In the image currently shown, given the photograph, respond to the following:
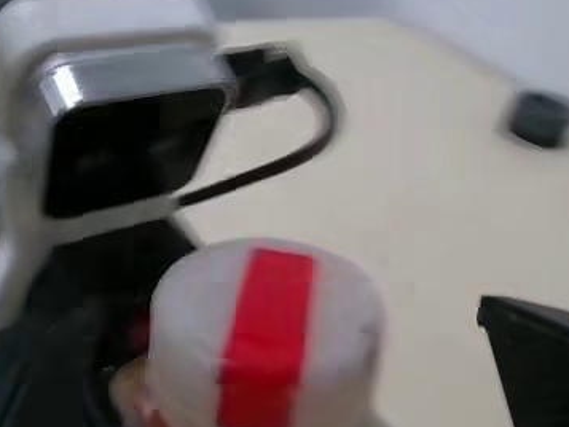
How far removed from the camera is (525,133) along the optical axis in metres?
0.636

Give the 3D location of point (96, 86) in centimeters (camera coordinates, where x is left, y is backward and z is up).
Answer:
(3.9, -12.8, 2.6)

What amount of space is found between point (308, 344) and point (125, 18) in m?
0.084

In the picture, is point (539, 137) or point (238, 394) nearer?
point (238, 394)

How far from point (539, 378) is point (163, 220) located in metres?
0.122

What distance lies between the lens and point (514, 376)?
0.095m

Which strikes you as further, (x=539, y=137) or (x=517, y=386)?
(x=539, y=137)

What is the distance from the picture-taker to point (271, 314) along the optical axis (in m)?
0.102

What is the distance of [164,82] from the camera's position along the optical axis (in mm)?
135

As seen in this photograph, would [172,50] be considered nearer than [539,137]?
Yes

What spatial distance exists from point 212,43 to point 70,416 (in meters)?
0.094

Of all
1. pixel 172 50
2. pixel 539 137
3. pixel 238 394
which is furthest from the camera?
pixel 539 137

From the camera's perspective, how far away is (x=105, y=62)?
13.3cm

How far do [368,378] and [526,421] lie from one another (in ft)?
0.083

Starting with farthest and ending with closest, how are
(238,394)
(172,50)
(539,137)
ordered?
(539,137) → (172,50) → (238,394)

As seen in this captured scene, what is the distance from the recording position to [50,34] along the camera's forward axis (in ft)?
0.426

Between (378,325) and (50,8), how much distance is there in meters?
0.096

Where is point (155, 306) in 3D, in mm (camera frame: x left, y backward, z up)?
(22, -106, -16)

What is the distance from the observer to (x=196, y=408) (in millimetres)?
97

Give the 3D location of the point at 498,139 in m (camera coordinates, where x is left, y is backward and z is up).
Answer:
(-0.209, -0.636, 0.071)

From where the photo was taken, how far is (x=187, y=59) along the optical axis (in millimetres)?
140

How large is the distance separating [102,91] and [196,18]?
31 mm

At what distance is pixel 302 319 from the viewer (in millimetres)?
103
